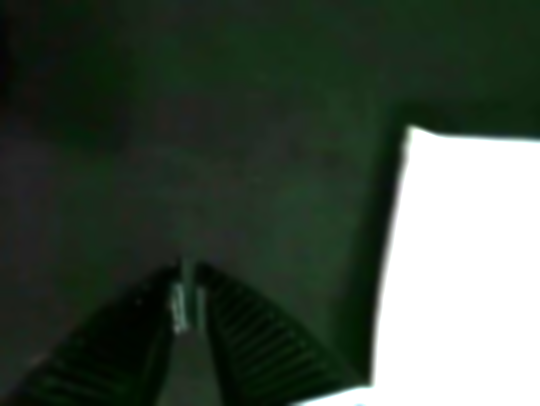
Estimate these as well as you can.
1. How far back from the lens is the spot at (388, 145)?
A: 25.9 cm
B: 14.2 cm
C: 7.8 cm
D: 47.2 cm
B
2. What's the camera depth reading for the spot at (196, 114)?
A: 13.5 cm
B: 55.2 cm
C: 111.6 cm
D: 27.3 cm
A
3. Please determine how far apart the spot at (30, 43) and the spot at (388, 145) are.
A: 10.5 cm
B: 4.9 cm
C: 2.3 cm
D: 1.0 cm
A
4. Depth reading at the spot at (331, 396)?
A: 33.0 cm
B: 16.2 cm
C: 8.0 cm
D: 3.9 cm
C
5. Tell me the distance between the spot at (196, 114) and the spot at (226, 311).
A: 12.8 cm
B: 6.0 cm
B
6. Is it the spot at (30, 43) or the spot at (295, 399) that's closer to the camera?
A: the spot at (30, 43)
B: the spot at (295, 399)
B
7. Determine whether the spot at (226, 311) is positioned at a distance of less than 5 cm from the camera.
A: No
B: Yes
A
